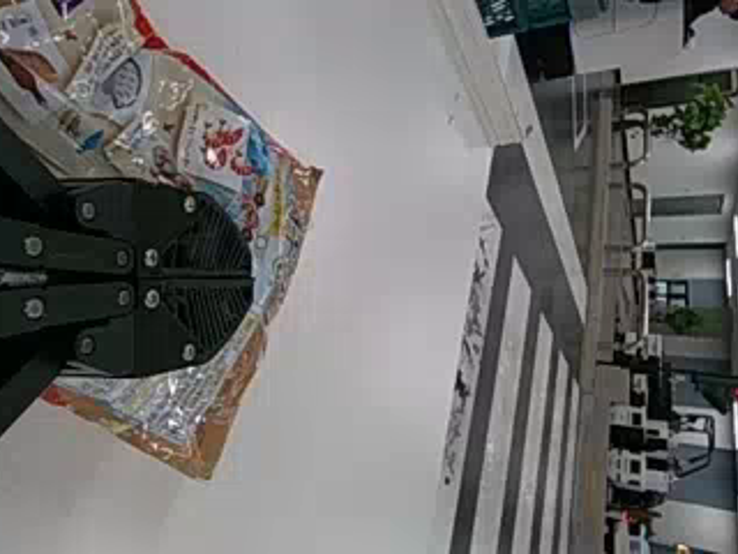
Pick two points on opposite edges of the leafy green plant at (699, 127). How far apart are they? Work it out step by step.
True size: about 73.9 cm
Endpoints: (682, 104), (709, 141)
Size in pixels = sqrt((709 - 682)^2 + (141 - 104)^2) = 46 px
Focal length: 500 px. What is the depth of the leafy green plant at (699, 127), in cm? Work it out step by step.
Distance = focal length * true size / size in pixels = 500 * 73.9 / 46 = 803.3 cm
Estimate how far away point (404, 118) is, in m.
0.468
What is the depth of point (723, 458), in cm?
1243.9
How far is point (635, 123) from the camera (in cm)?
838.9
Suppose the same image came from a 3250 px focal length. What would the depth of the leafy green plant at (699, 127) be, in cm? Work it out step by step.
Distance = focal length * true size / size in pixels = 3250 * 73.9 / 46 = 5221.2 cm
